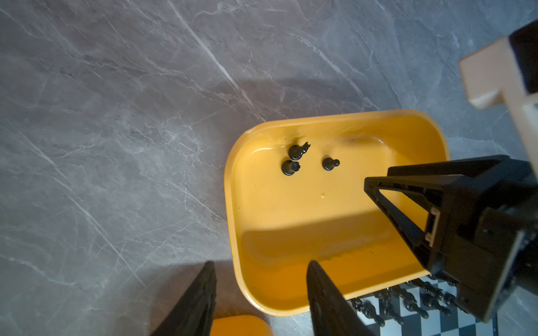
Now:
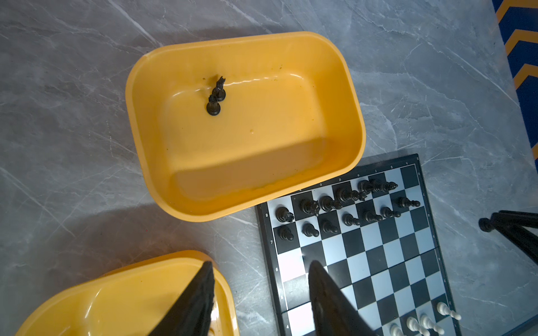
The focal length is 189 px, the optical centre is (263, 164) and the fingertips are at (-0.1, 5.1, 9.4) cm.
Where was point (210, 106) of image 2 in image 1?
[286, 165]
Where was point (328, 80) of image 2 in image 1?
[416, 154]
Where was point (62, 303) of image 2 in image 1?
out of view
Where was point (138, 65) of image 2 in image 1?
[241, 141]
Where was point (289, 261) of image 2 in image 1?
out of view
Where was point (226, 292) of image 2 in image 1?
out of view
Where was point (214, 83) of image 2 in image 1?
[295, 143]
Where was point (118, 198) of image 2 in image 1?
[187, 252]
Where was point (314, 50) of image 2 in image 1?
[411, 125]
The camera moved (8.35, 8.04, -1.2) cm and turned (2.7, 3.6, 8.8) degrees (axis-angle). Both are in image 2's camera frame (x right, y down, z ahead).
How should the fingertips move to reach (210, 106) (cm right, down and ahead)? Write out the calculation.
In image 1: (286, 165)
Lens distortion: small
Without the rotation = (286, 165) rotated by (-2.7, -3.6, -8.8) degrees = (275, 171)
Parallax in x = 275 - 210 = 65 px
Pixels from centre = 275 - 263 = 12 px
Depth = (focal length * move right - pixels from centre * move ahead) / parallax = (189 * 8.35 - 12 * (-1.2)) / 65 = (1578.15 - (-14.4)) / 65 = 1592.55 / 65 = 24.5 cm
Right of the camera ~ -6.9 cm
Down from the camera ~ -7.1 cm
From the fingertips = (right, down, depth) - fingertips = (-6.9, -7.1, 24.5) - (-0.1, 5.1, 9.4) = (-6.8, -12.2, 15.1) cm
Between the fingers? no
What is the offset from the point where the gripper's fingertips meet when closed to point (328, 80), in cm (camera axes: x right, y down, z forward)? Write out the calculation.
In image 1: (416, 154)
Lens distortion: small
Without the rotation = (416, 154) rotated by (-2.7, -3.6, -8.8) degrees = (394, 142)
Parallax in x = 394 - 328 = 66 px
Pixels from centre = 394 - 263 = 131 px
Depth = (focal length * move right - pixels from centre * move ahead) / parallax = (189 * 8.35 - 131 * (-1.2)) / 66 = (1578.15 - (-157.2)) / 66 = 1735.35 / 66 = 26.3 cm
Right of the camera ~ 9.1 cm
Down from the camera ~ -11.0 cm
From the fingertips = (right, down, depth) - fingertips = (9.1, -11.0, 26.3) - (-0.1, 5.1, 9.4) = (9.2, -16.1, 16.9) cm
Between the fingers? no
